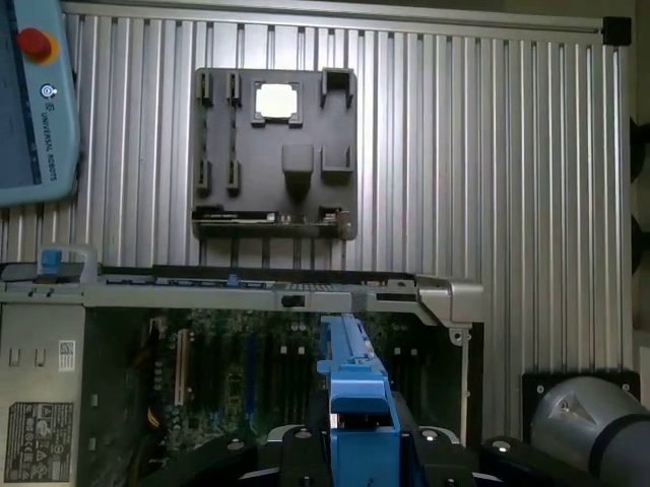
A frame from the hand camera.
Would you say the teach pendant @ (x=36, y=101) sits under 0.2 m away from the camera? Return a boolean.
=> False
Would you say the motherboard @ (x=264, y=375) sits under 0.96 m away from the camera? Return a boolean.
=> True
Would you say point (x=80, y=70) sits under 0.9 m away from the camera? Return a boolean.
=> True
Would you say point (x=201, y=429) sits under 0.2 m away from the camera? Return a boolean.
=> False
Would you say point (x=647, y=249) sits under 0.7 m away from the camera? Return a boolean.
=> False
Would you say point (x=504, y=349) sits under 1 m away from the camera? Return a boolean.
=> True
